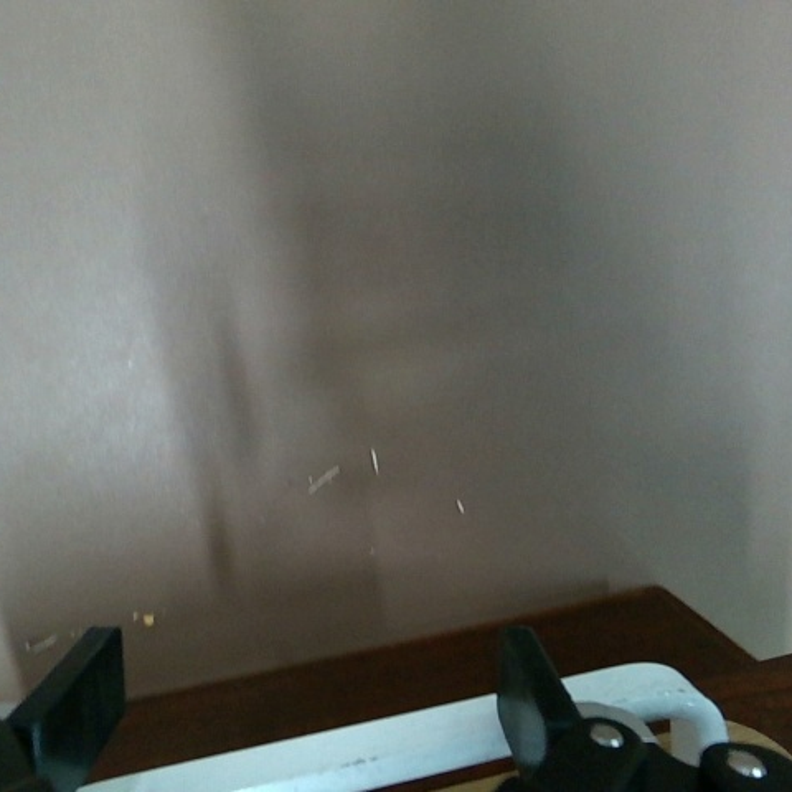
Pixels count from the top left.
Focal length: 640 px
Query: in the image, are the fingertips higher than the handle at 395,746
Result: Yes.
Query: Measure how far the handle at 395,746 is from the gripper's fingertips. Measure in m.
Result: Distance is 0.03 m.
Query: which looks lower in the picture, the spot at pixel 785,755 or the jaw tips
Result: The spot at pixel 785,755 is lower in the picture.
